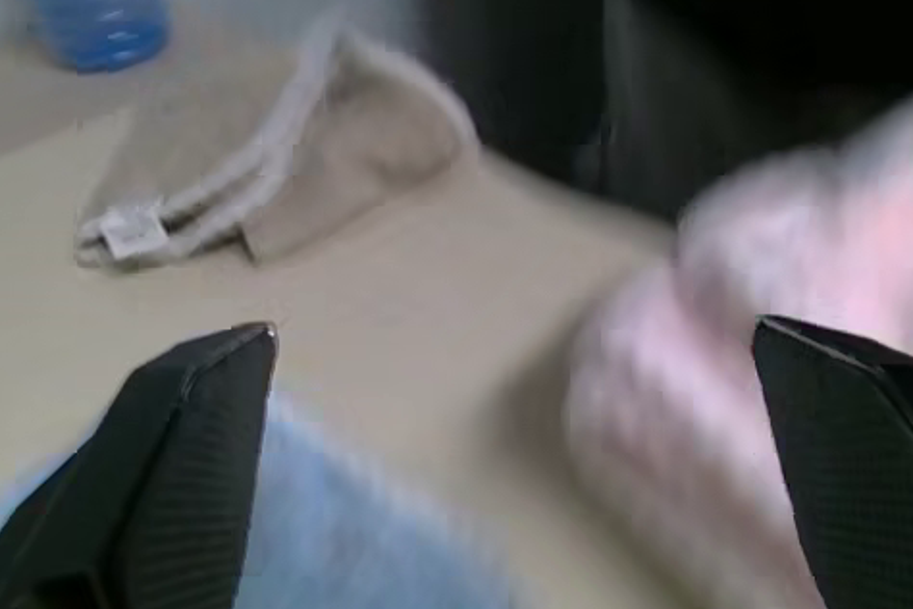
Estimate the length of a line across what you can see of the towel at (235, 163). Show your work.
Real size ≈ 18.6 cm
Edges: (77, 243), (425, 69)
Apparent size = √((425 - 77)² + (243 - 69)²) = 389 px
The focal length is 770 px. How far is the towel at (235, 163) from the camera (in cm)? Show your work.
Distance = focal length × real size / apparent size = 770 × 18.6 / 389 = 36.8 cm
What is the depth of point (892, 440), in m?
0.072
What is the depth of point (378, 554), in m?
0.214
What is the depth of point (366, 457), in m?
0.244
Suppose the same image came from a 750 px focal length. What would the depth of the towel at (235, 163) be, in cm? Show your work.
Distance = focal length × real size / apparent size = 750 × 18.6 / 389 = 35.9 cm
